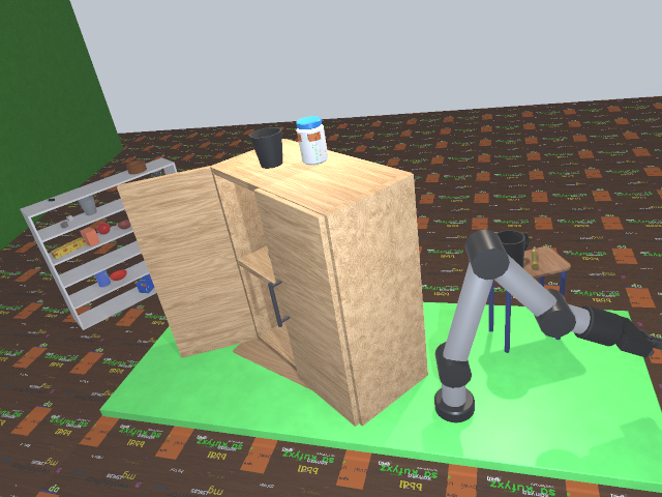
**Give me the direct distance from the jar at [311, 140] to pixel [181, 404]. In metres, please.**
0.80 m.

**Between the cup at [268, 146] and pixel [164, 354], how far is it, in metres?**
0.79 m.

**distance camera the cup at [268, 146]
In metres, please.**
1.22 m.

